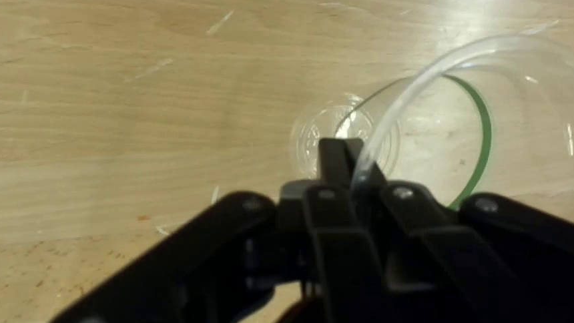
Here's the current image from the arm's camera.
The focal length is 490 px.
The spot at (516, 3) closer than the spot at (29, 100)? (yes/no)
no
Looking at this photo, what's the depth of the spot at (10, 213)? No need to be exact.
27 centimetres
How far away from the viewer does the spot at (320, 75) sit? No need to be exact.
30 centimetres
which one is more distant the spot at (259, 65) or the spot at (253, 259)
the spot at (259, 65)
Does the gap between the lens and the spot at (217, 93) exceed 42 centimetres? (yes/no)
no
distance the spot at (217, 93) and the spot at (320, 75)
No need to be exact.
6 centimetres
